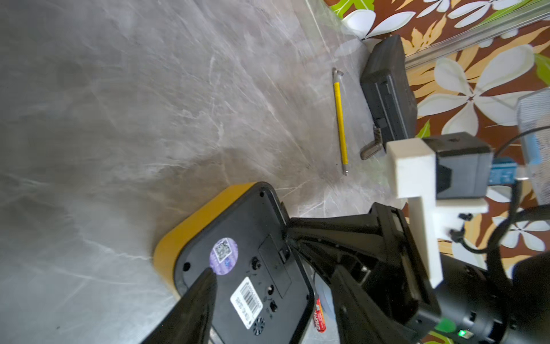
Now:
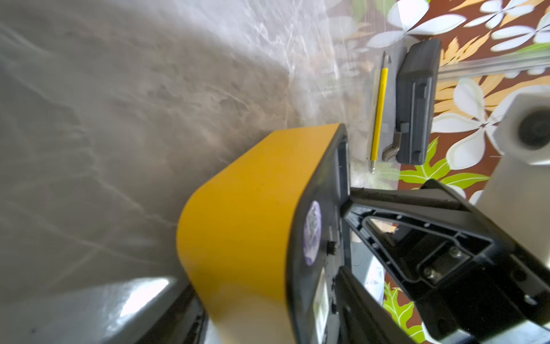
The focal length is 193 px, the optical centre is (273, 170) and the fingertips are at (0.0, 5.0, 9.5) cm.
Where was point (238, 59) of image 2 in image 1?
[168, 140]
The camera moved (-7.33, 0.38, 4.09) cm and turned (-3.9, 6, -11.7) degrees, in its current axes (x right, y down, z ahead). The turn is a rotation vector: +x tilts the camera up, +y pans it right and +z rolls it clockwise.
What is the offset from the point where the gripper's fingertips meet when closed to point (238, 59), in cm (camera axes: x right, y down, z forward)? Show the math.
Match in image 1: (168, 140)
Lens distortion: small
Corrected for the turn = (168, 140) rotated by (3.9, -6, 11.7) degrees = (149, 99)
Disparity in x = 149 - 238 = -89 px
Pixels from centre = 149 - 273 = -124 px
Depth = (focal length · move right - pixels from centre · move ahead) / disparity = (193 · (-7.33) - (-124) · 4.09) / (-89) = (-1414.69 - (-507.16)) / (-89) = -907.53 / (-89) = 10.2 cm
Right of the camera ≈ -1.9 cm
Down from the camera ≈ -5.5 cm
Offset = (right, down, depth) - fingertips = (-1.9, -5.5, 10.2) - (0.0, 5.0, 9.5) = (-1.9, -10.5, 0.7) cm
Would closing now pinch that exact spot? no
